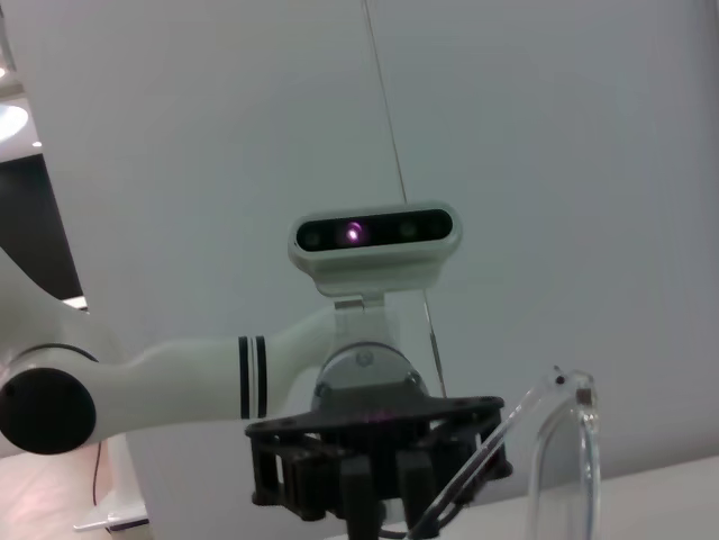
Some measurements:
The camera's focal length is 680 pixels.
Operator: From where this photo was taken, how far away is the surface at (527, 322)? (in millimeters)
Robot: 791 mm
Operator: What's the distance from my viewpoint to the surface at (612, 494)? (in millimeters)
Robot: 739 mm
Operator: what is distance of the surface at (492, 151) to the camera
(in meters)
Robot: 0.767 m
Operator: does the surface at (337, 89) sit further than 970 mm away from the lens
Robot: Nope
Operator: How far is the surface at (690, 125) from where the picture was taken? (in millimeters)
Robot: 755 mm
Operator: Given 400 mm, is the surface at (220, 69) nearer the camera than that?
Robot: Nope
